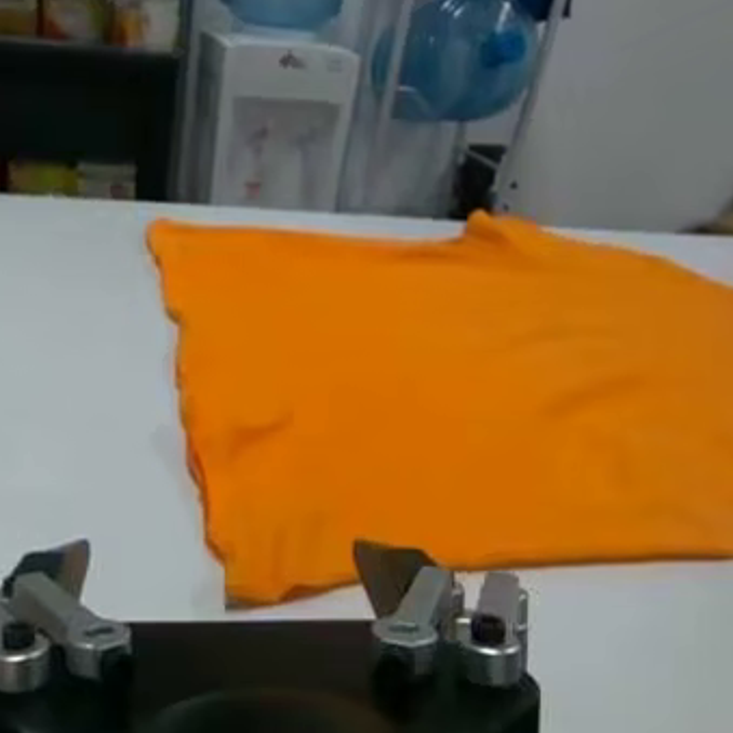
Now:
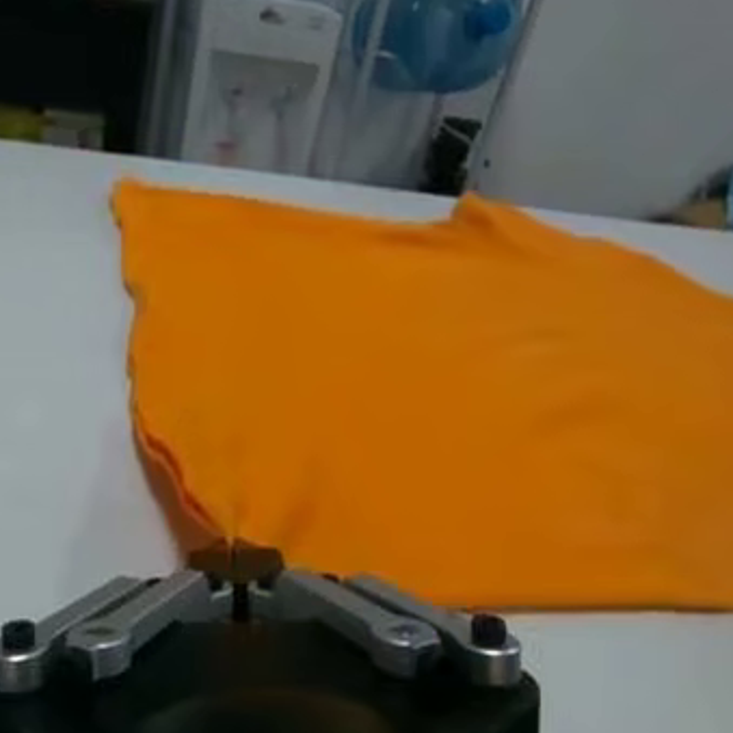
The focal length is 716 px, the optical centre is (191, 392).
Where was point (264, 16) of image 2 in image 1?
[284, 62]
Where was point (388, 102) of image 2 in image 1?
[411, 134]
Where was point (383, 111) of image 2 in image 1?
[407, 142]
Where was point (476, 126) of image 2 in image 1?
[501, 151]
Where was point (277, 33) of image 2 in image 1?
[298, 77]
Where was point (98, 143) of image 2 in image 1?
[130, 191]
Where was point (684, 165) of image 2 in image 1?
[719, 174]
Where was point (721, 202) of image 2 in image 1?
out of view
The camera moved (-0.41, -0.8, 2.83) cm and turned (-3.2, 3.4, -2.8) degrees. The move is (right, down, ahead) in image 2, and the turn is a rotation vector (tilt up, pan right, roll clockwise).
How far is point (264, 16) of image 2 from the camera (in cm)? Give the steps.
In image 1: (284, 62)
Lens distortion: small
With the camera's turn undone = (284, 62) rotated by (3.2, -3.4, 2.8) degrees = (260, 19)
Parallax in x = 260 - 264 = -4 px, too small to triangulate
Depth ≈ 138.5 cm
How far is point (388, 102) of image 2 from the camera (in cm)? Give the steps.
In image 1: (411, 134)
Lens distortion: small
With the camera's turn undone = (411, 134) rotated by (3.2, -3.4, 2.8) degrees = (383, 103)
Parallax in x = 383 - 388 = -5 px, too small to triangulate
Depth ≈ 189.1 cm
